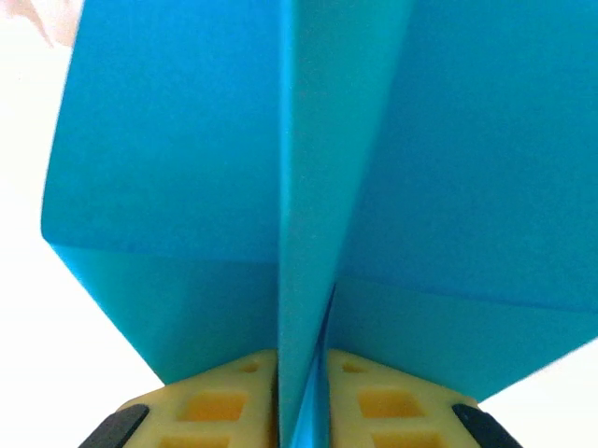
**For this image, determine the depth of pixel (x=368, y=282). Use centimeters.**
Roughly 6.4 cm.

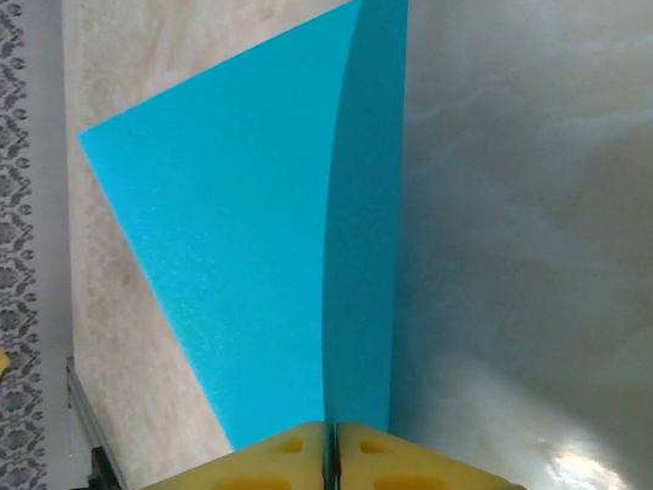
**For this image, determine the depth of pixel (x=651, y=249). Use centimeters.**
Roughly 8.1 cm.

